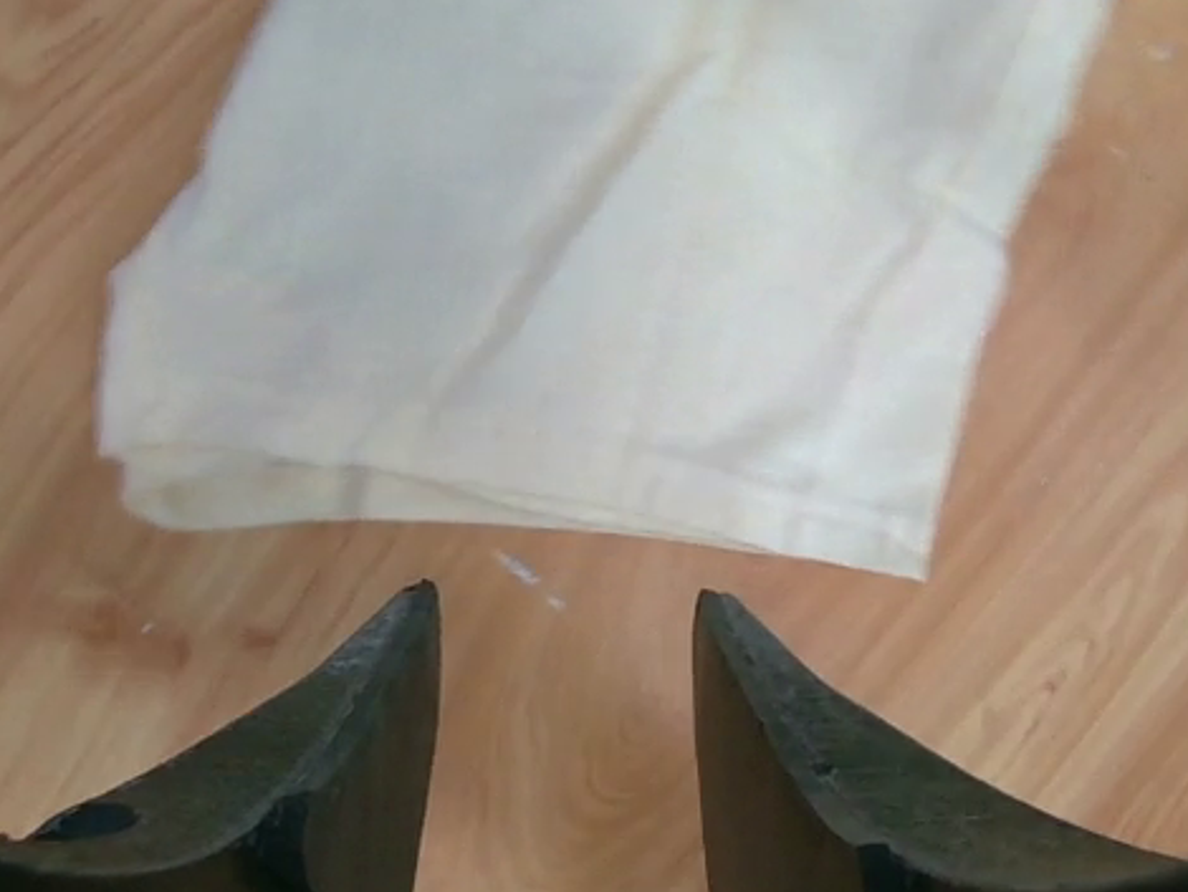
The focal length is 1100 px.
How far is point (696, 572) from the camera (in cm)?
27.1
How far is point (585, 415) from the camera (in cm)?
26.2
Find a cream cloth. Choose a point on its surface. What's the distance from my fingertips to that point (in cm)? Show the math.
Where the fingertips would meet: at (565, 611), depth: about 14.9 cm
Cream cloth: at (559, 276), depth: about 25.7 cm
Ahead = object depth - fingertip depth = 25.7 - 14.9 = 10.8 cm
Right of the fingertips: about -0.2 cm
Down from the fingertips: about -6.6 cm
Straight-line distance = sqrt(ahead^2 + right^2 + down^2) = sqrt(10.8^2 + (-0.2)^2 + (-6.6)^2) = 12.7 cm
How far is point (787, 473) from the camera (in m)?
0.269
